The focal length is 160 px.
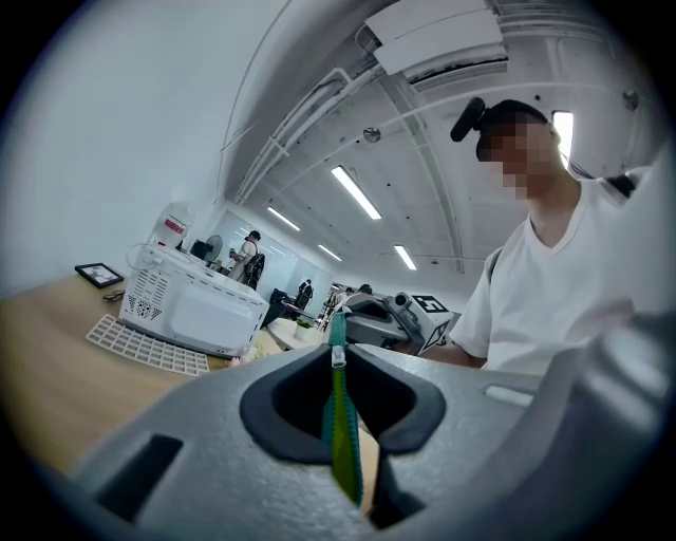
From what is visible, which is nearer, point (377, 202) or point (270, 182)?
point (377, 202)

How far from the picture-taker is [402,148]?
2.025 m

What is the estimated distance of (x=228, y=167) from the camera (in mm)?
2189

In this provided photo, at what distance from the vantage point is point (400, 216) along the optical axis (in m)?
3.515

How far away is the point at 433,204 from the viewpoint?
274.4cm

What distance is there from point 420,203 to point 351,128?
192.0 centimetres

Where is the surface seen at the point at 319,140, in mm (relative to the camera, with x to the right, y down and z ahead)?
(-329, -2299, 2460)

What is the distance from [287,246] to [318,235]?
132.3 cm

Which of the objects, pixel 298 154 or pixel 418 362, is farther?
pixel 298 154

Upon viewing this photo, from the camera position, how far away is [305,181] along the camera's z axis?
147.33 inches

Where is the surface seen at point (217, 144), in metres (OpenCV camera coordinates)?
(-1.223, -1.236, 1.148)

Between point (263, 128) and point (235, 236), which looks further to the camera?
point (235, 236)

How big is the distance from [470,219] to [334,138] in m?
2.936

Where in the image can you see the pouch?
(342, 424)

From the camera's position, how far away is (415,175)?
2382 mm

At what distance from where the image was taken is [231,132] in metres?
1.240

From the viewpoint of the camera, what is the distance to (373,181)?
2.937 m

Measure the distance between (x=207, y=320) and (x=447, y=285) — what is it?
16.710 ft
